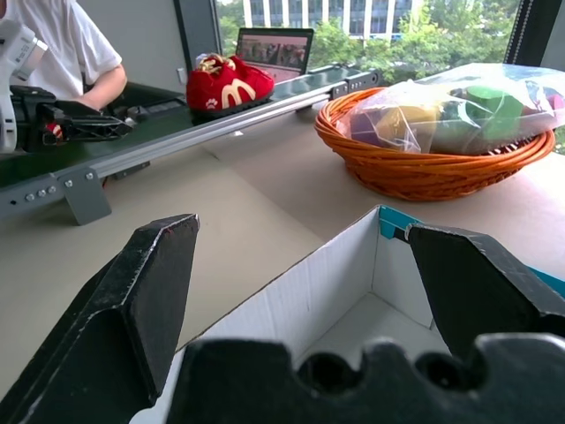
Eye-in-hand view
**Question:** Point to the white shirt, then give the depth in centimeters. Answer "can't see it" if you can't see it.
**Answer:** (62, 44), 86.8 centimetres

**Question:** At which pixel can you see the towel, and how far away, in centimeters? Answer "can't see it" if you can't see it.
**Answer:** can't see it

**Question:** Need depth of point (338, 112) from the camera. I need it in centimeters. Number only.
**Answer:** 52.6

